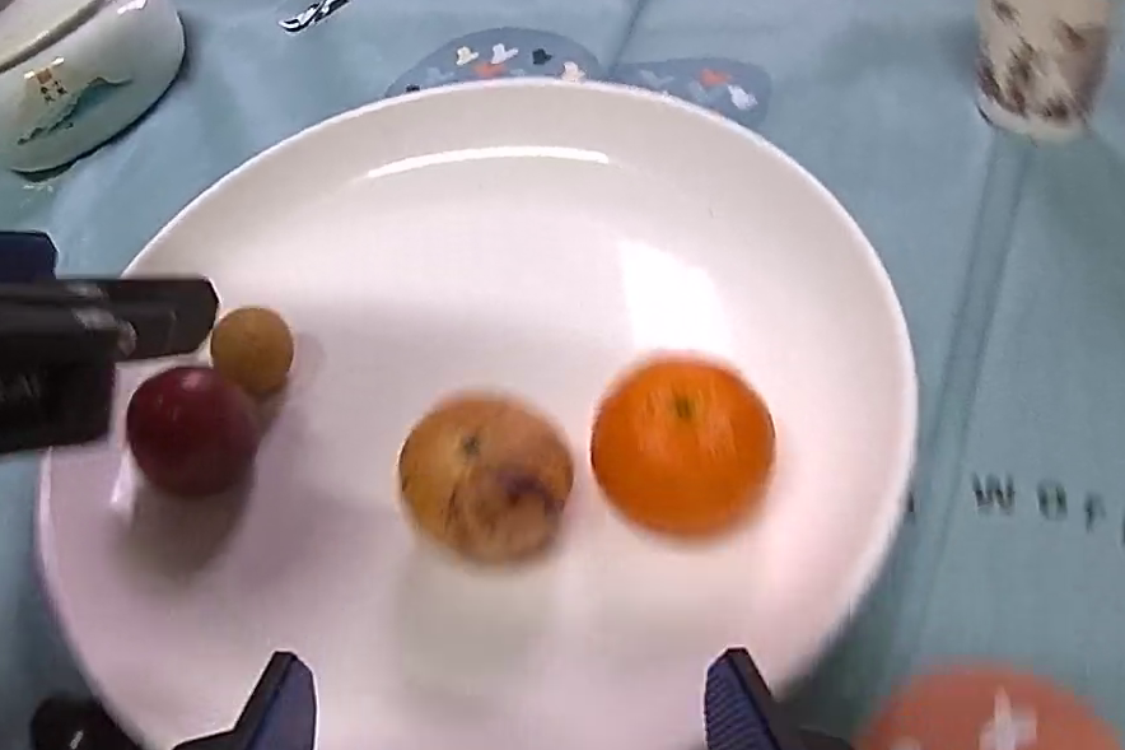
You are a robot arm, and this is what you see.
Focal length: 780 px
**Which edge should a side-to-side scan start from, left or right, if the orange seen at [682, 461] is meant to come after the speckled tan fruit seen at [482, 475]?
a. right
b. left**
b.

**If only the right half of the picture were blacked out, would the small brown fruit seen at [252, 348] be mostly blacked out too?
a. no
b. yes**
a.

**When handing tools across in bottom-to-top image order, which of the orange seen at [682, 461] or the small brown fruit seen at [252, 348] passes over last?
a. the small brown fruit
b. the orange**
a.

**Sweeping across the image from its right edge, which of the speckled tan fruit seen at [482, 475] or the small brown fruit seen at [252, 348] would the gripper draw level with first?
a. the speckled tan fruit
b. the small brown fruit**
a.

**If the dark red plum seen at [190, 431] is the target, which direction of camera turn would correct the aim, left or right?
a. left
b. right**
a.

